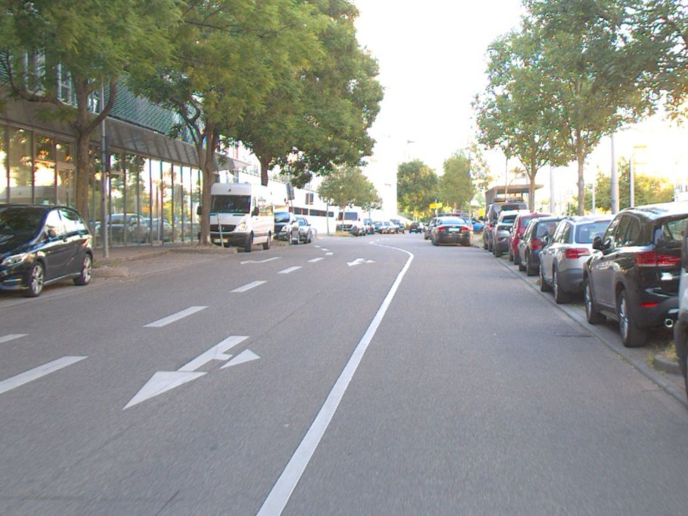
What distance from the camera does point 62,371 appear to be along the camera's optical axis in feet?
35.1

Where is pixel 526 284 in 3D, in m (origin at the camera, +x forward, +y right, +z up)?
(23.15, 4.06, -0.58)

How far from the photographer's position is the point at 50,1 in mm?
14414

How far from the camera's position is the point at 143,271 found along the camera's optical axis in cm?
2691

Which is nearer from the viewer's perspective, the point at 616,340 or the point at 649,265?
the point at 649,265

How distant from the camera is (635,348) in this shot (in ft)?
39.5

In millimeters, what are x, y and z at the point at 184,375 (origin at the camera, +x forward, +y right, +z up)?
(10280, -1511, -1067)

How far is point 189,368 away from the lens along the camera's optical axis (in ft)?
35.6

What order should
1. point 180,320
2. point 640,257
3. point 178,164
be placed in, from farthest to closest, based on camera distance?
point 178,164, point 180,320, point 640,257

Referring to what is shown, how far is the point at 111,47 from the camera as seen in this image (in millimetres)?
16536

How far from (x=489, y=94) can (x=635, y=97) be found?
76.9ft

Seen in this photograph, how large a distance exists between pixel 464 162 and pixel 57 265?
57912mm

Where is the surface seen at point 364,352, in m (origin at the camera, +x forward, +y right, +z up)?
(12.04, 0.24, -1.02)

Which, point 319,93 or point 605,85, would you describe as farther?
point 319,93

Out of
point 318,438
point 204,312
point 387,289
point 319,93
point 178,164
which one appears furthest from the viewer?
point 178,164

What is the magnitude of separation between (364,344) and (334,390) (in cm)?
331

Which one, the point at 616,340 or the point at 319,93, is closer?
the point at 616,340

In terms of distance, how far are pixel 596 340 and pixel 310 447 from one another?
678 centimetres

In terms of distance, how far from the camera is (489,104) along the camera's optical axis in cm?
3479

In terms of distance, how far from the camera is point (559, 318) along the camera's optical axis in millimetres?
15829

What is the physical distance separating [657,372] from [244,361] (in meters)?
4.29

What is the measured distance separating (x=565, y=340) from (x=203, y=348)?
445 cm

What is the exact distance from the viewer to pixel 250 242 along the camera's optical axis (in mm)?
39953
